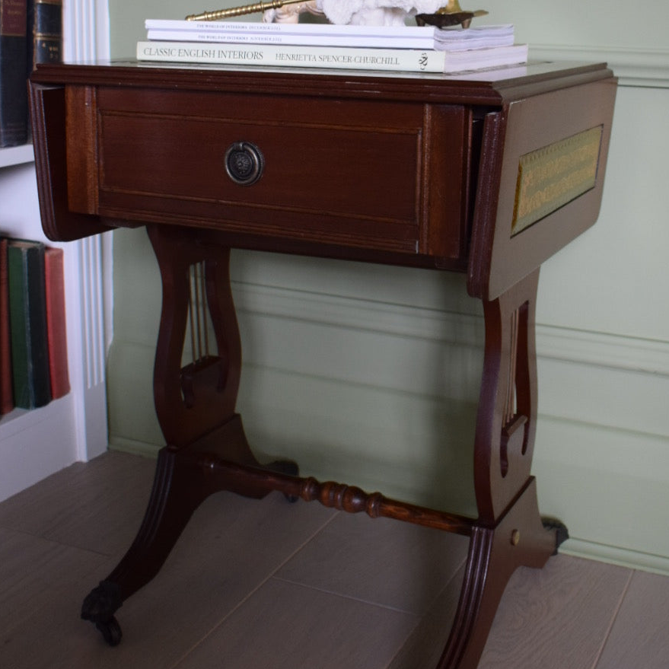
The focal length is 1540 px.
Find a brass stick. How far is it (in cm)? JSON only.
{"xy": [252, 7], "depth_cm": 132.4}
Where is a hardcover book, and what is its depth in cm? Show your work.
Position in the image: (329, 55)
Edges: (137, 52), (525, 59)
Size in the image = √((525 − 137)² + (59 − 52)²) = 388 px
Actual size ≈ 30.7 cm
Distance = focal length × actual size / size in the image = 1540 × 30.7 / 388 = 121.9 cm
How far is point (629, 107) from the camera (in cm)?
143.5
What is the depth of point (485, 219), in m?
1.109
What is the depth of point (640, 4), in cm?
141.3
